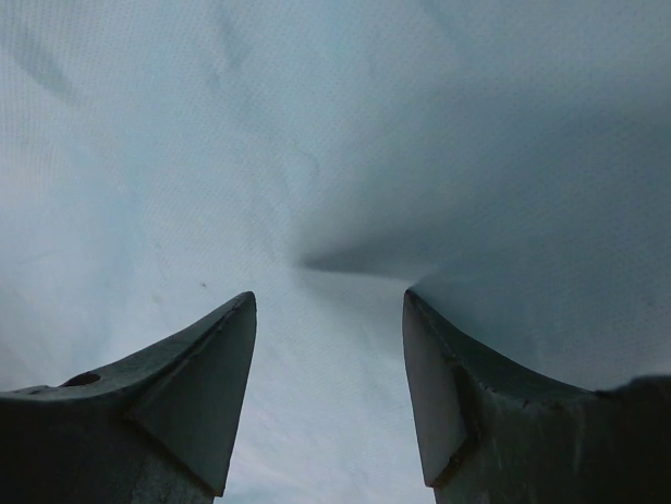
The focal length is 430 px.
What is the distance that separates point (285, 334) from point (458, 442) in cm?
11.5

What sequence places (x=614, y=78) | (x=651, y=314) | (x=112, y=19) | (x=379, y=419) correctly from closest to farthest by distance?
1. (x=614, y=78)
2. (x=651, y=314)
3. (x=112, y=19)
4. (x=379, y=419)

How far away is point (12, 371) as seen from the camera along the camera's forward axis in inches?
13.95

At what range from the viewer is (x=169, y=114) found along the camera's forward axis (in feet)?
0.487

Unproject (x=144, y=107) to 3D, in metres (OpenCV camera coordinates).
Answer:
(-0.068, -0.051, 0.151)

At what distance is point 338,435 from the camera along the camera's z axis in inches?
8.13

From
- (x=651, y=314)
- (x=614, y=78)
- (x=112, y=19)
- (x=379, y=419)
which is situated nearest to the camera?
(x=614, y=78)

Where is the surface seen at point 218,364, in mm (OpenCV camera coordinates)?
(-29, 28, 107)

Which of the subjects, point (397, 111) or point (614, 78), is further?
point (397, 111)

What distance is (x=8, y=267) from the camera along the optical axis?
26.0cm

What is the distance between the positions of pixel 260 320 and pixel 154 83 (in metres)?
0.100

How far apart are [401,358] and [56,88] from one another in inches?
6.61

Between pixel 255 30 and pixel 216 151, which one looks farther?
pixel 216 151

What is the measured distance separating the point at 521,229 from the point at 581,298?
27 mm

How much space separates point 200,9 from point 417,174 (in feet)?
0.259

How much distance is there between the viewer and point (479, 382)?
0.074 metres

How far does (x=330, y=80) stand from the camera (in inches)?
4.67

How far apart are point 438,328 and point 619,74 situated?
70 millimetres

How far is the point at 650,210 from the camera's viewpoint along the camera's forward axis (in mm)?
102

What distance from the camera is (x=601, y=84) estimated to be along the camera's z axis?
93 millimetres

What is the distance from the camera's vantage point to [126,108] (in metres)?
0.155

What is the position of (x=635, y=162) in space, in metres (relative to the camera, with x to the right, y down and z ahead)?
(0.071, -0.021, 0.098)
